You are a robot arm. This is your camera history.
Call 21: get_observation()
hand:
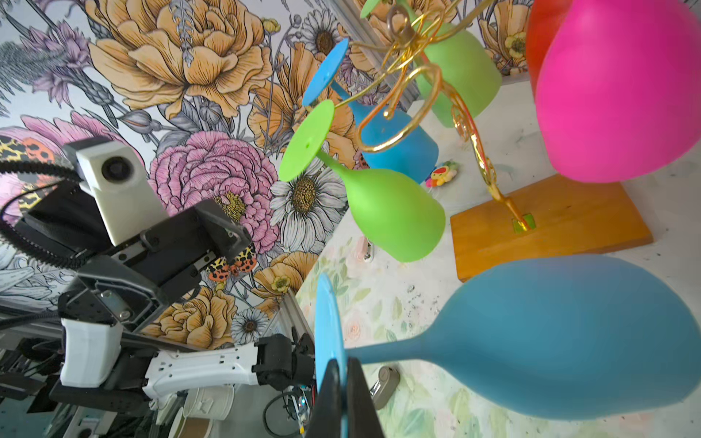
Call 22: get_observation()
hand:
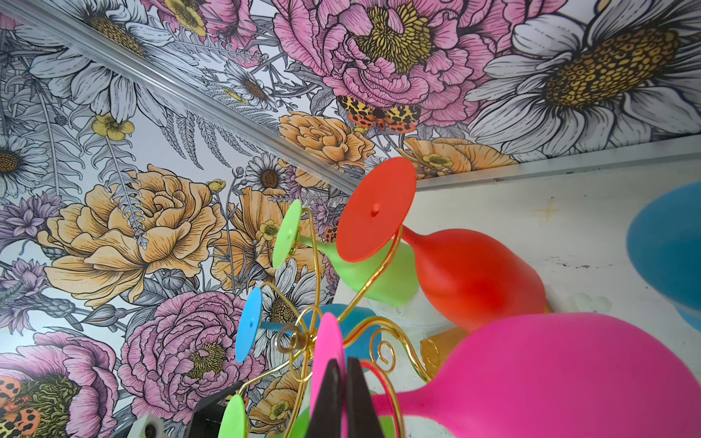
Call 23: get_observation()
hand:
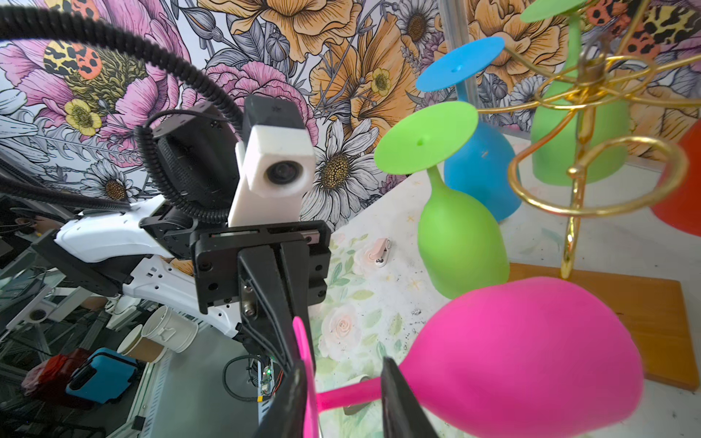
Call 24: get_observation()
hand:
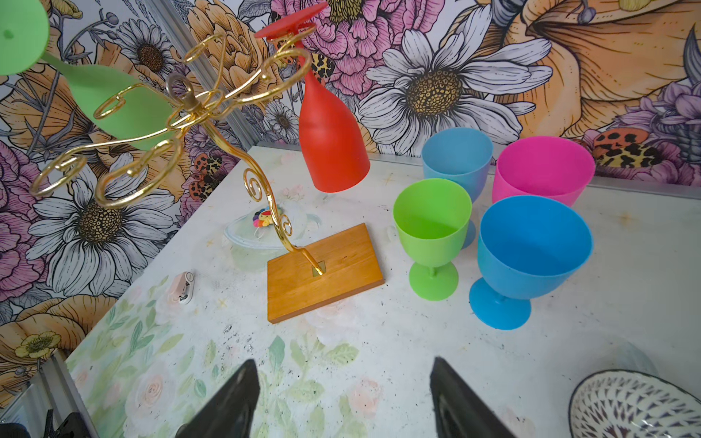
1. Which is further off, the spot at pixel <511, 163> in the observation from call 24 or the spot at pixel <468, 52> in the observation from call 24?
That's the spot at pixel <468, 52> in the observation from call 24.
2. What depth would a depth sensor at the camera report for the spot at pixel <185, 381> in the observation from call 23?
Estimated at 66.5 cm.
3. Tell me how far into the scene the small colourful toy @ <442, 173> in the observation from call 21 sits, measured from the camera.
Roughly 52.6 cm from the viewpoint.
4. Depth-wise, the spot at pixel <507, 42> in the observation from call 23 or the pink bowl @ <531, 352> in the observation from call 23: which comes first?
The pink bowl @ <531, 352> in the observation from call 23, by the look of it.
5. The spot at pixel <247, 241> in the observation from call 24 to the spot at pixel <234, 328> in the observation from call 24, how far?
approx 19.1 cm
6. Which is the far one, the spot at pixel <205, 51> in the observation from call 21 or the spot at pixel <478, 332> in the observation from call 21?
The spot at pixel <205, 51> in the observation from call 21 lies farther out.
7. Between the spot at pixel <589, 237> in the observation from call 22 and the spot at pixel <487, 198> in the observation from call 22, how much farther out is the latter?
13.7 cm, approximately.
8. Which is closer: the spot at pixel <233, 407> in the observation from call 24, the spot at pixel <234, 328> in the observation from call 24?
Pretty sure it's the spot at pixel <233, 407> in the observation from call 24.
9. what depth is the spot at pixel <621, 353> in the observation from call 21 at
Depth: 10.2 cm.
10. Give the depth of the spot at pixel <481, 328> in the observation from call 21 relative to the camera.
Depth: 11.4 cm.
